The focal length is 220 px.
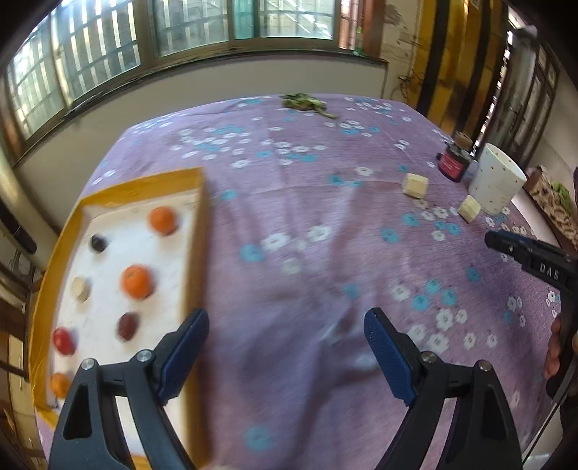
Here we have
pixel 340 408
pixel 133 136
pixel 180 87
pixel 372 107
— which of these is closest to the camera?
pixel 340 408

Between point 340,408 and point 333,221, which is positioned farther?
point 333,221

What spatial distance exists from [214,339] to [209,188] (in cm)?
19.9

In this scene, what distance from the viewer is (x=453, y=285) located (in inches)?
7.88

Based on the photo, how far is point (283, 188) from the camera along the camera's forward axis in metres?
0.280

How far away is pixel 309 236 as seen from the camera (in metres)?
0.235

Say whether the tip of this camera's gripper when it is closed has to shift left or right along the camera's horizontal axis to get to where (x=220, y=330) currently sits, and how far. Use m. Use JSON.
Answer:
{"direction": "left", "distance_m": 0.056}

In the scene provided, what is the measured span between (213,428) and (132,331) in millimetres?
117

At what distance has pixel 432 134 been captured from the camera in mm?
427

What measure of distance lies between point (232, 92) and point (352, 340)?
4.144 feet

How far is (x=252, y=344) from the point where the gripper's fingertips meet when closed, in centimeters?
6.6

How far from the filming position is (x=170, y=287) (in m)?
0.201

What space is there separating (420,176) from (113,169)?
555mm

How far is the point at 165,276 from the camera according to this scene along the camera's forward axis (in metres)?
0.207

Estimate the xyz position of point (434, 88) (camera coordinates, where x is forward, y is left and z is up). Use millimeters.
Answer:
(864, -922, 990)

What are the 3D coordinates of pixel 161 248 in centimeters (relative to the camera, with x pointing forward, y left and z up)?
(22.7, 14.3, 0.0)

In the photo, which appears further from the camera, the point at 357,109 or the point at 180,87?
the point at 180,87

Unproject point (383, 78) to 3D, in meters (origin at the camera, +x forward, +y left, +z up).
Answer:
(0.996, -0.620, 1.082)

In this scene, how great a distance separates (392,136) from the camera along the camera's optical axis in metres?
0.396

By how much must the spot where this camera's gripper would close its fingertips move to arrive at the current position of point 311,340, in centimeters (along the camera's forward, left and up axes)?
(4.3, -2.2, -4.2)

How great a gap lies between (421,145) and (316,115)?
0.250 metres

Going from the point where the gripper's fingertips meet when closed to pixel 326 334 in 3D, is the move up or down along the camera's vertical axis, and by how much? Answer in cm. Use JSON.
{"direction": "down", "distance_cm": 3.7}

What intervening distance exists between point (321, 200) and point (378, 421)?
24.6 cm

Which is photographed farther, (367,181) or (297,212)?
(367,181)

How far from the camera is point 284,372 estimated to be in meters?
0.158

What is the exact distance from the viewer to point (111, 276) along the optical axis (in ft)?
0.672

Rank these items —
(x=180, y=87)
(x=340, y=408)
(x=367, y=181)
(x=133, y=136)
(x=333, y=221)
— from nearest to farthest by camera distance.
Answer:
(x=340, y=408) < (x=333, y=221) < (x=367, y=181) < (x=133, y=136) < (x=180, y=87)
